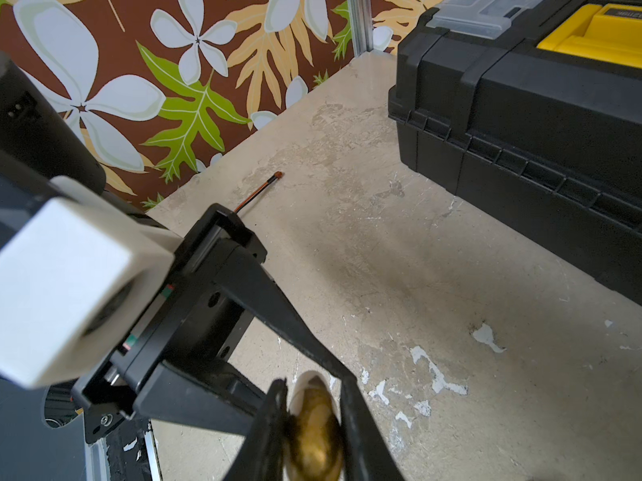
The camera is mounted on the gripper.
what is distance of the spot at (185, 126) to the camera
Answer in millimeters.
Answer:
563mm.
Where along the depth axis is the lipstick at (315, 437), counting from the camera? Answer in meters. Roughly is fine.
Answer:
0.07m.
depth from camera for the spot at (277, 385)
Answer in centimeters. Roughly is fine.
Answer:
9cm.
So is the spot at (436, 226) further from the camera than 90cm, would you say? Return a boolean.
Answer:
False
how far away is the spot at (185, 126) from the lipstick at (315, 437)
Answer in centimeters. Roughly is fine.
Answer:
63cm.
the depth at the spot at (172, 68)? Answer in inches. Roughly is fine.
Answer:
19in.
